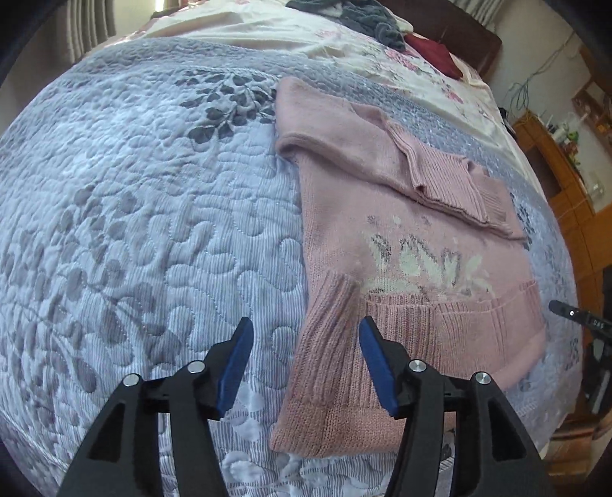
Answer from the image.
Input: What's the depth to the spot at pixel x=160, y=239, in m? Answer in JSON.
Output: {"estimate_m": 0.14}
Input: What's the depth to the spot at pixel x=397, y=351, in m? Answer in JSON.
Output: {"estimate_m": 0.09}
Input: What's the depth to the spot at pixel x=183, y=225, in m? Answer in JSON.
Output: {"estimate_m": 0.15}
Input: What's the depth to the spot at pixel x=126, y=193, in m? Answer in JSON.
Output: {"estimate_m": 0.14}
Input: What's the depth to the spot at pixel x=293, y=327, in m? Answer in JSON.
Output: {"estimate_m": 0.15}
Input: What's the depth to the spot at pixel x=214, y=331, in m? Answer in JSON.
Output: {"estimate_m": 0.13}
